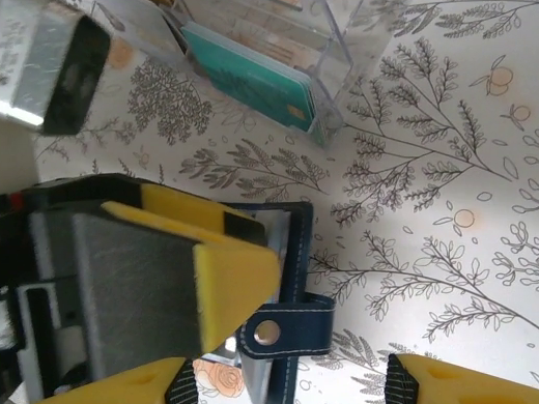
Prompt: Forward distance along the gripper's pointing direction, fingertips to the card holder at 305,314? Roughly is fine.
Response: 0.06 m.

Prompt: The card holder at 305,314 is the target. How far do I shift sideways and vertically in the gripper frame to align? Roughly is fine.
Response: Right by 0.01 m / down by 0.03 m.

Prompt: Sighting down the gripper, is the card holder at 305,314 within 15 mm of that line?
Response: No.

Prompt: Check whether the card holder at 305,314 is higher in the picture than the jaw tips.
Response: Yes.

